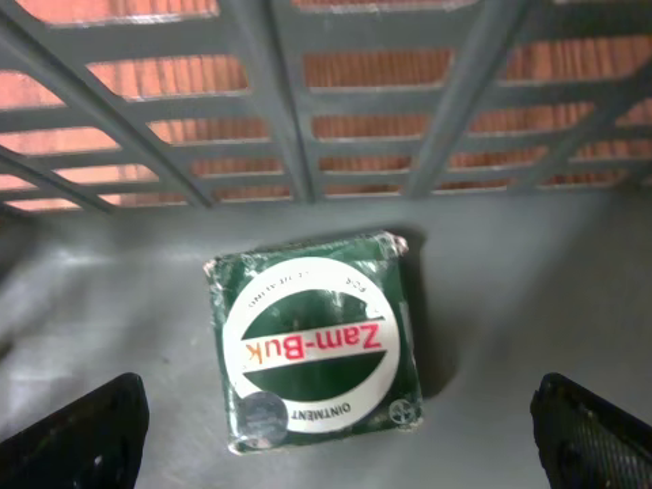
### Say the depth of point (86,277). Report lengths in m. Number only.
0.167

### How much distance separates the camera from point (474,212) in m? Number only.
0.165

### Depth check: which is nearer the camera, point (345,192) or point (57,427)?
point (57,427)

